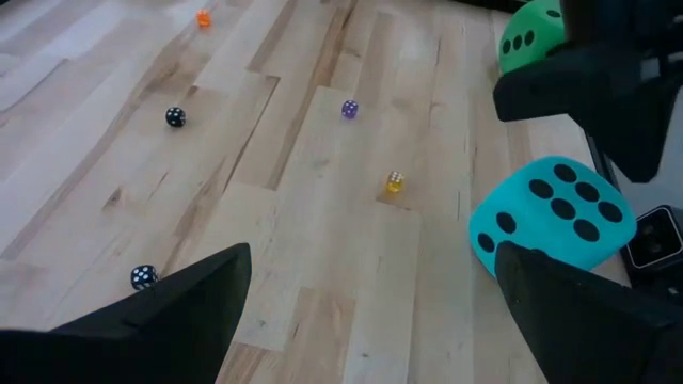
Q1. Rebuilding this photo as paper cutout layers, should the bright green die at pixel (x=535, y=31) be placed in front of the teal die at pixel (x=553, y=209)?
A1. no

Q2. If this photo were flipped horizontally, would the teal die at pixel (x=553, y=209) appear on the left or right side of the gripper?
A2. left

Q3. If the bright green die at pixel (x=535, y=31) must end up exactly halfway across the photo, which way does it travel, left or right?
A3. left

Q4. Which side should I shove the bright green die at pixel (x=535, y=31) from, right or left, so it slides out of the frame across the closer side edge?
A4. left

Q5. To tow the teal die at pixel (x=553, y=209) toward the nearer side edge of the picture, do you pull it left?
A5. no

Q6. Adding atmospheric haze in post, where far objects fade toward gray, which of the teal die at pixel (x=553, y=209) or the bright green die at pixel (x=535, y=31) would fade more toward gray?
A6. the bright green die

